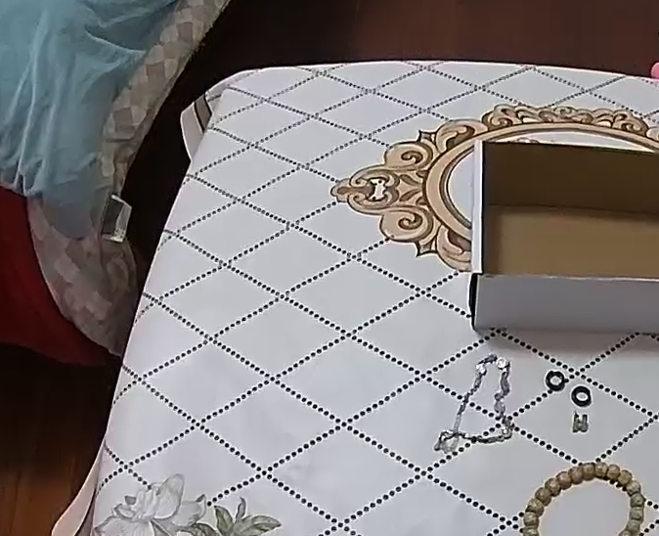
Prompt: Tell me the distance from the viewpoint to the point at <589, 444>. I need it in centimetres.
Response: 35.8

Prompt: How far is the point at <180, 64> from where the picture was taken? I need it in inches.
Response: 30.3

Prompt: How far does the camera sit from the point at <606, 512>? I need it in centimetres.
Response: 33.0

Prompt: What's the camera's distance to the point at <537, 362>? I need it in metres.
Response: 0.399

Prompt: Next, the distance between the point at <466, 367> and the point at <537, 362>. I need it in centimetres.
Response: 5.0

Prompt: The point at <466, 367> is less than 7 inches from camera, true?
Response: no

